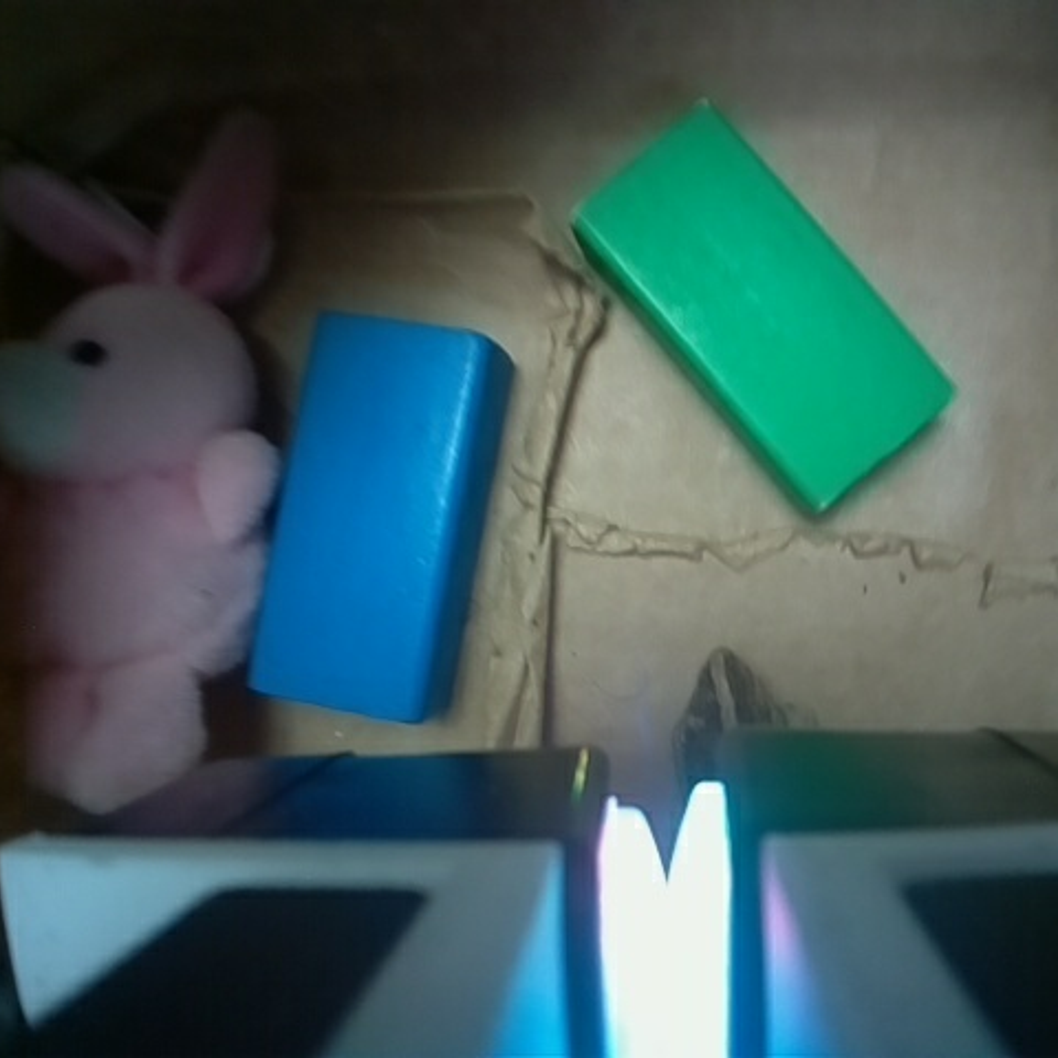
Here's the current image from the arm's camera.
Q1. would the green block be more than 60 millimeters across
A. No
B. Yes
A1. A

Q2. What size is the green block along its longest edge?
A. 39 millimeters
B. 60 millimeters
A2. B

